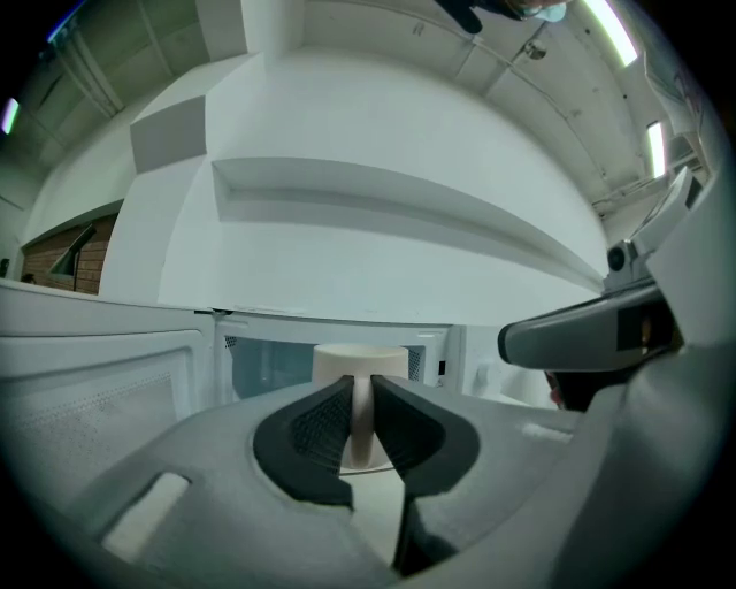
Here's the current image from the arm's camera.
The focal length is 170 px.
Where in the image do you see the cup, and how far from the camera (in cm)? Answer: (360, 359), 12 cm
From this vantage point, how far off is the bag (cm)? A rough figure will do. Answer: Not in the image.
